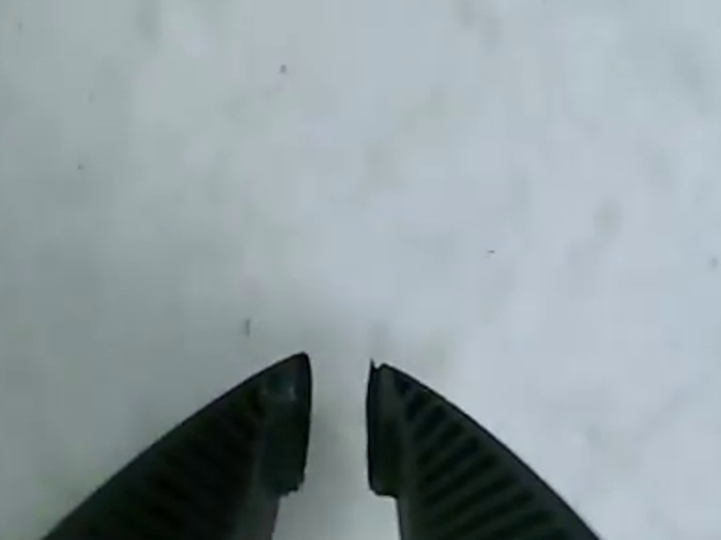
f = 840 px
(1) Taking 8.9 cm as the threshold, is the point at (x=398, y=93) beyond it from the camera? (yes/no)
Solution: yes
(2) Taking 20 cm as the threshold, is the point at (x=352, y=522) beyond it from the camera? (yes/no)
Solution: no
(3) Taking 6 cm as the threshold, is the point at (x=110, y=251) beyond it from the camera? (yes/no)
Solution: yes
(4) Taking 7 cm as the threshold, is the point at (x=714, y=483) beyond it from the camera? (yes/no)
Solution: yes
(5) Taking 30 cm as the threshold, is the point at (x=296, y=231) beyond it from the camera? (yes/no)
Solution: no
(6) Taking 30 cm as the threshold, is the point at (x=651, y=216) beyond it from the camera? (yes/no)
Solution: no
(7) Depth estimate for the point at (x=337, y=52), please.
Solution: 15.0 cm
